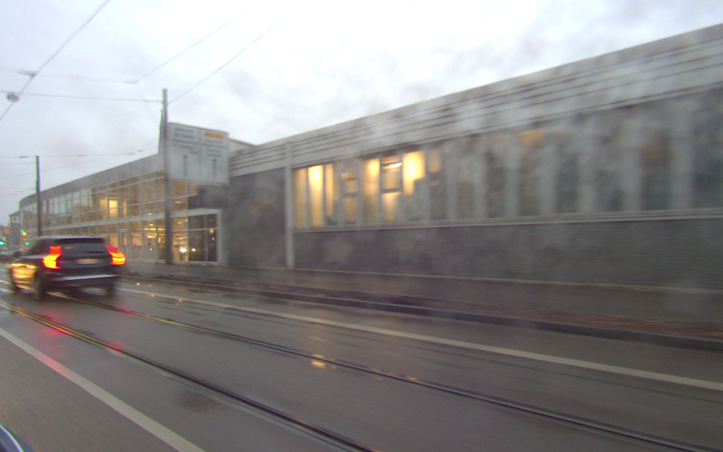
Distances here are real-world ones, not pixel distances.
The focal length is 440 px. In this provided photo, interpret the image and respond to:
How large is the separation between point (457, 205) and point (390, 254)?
3175 millimetres

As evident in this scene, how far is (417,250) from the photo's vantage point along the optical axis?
15122mm

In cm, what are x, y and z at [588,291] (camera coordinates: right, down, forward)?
(571, 162, 1083)

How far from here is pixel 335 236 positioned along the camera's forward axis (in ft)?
58.6

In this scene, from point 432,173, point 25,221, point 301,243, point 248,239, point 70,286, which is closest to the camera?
point 70,286

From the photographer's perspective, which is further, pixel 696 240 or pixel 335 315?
pixel 335 315

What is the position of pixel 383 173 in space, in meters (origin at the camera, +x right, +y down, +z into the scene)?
(0.81, -1.90, 16.25)

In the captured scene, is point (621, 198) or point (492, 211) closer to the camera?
point (621, 198)

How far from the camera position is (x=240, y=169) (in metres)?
22.5

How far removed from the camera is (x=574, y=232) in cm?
1164

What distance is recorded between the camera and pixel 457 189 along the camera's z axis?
46.4 ft

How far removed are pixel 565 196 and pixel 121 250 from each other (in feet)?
39.3

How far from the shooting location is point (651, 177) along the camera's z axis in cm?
1057

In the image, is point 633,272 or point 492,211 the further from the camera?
point 492,211

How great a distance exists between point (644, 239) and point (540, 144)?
12.0 ft

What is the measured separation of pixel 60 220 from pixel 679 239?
50.0m

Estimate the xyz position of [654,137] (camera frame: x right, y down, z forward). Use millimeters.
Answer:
(7143, -2091, 10548)

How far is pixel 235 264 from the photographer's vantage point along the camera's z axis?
22.7 metres

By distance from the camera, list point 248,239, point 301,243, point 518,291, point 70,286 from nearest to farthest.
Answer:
1. point 70,286
2. point 518,291
3. point 301,243
4. point 248,239

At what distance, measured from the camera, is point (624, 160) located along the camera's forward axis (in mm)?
10974

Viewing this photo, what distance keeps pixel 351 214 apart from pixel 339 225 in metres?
0.74

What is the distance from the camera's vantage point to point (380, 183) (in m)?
16.3

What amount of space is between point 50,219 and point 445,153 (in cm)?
4666
